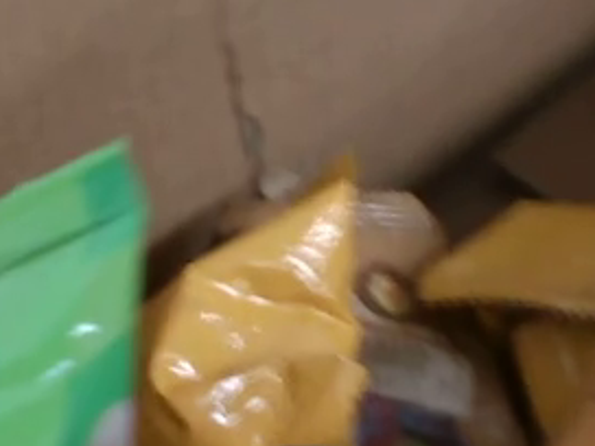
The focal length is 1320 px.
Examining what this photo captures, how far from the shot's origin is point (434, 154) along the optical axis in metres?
0.364

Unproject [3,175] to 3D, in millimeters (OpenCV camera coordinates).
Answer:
(-54, -9, 240)

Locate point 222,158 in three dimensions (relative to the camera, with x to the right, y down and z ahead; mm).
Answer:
(-17, -14, 291)

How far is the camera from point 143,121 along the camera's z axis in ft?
0.863

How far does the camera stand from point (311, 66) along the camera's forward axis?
0.968 ft

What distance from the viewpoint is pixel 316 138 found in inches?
12.41

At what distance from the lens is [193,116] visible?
0.275 m

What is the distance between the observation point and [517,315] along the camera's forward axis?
287mm

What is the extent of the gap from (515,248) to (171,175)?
0.259 feet

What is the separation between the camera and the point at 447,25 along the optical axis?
1.073ft

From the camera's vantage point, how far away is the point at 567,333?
277 millimetres

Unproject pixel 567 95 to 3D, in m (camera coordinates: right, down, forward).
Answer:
(0.080, -0.038, 0.398)

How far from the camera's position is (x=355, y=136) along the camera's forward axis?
328mm
